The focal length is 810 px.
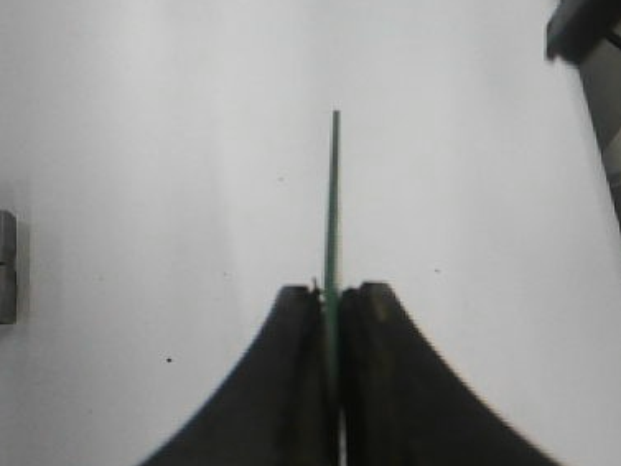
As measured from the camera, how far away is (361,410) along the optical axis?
10.2cm

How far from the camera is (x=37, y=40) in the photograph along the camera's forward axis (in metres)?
0.31

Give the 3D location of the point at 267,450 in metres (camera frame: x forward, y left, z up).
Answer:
(0.078, 0.004, -0.020)

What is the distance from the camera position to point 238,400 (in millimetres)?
92

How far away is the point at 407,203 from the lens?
11.68 inches

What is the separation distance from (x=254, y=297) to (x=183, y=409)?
0.143 ft

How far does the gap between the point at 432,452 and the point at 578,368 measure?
22.2cm

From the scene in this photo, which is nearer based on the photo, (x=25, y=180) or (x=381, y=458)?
(x=381, y=458)

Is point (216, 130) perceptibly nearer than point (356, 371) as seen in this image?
No

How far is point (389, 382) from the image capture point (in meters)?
0.09

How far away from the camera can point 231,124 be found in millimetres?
304

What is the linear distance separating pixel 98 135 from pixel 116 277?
54 millimetres

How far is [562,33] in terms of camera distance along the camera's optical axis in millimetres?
142

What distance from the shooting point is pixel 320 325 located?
120mm

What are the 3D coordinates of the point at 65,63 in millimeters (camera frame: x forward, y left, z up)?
(309, 94, 65)

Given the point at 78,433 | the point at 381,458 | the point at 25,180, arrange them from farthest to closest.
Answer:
the point at 25,180
the point at 78,433
the point at 381,458

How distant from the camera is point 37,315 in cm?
28.6

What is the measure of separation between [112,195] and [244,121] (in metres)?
0.06

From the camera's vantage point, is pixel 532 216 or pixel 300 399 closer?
pixel 300 399

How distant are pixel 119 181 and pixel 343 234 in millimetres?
84

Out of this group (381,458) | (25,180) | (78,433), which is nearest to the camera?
(381,458)

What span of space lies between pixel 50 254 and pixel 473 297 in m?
0.15

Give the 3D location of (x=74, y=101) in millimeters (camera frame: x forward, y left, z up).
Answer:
(306, 89, 50)
